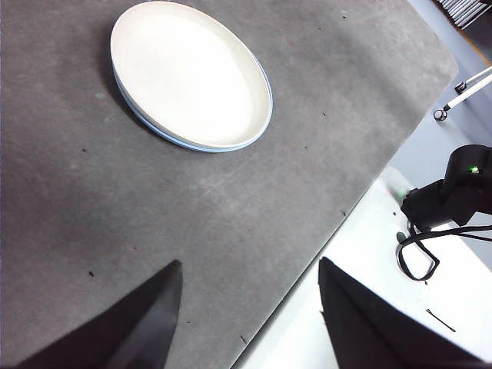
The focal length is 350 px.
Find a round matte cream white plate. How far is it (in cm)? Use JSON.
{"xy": [190, 80], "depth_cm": 44.2}
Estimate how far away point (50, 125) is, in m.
0.341
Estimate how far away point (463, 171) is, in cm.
45.8
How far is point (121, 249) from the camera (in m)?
0.330
